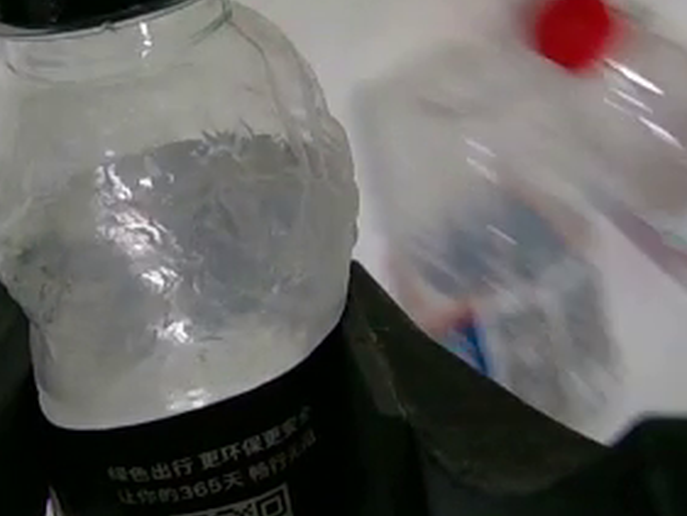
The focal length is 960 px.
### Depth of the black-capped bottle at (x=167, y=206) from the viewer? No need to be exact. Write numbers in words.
Ten centimetres

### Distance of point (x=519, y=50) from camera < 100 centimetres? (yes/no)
Yes

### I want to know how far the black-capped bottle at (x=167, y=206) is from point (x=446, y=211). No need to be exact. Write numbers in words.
Thirty-two centimetres

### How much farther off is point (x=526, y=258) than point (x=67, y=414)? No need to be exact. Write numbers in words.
Twenty-six centimetres

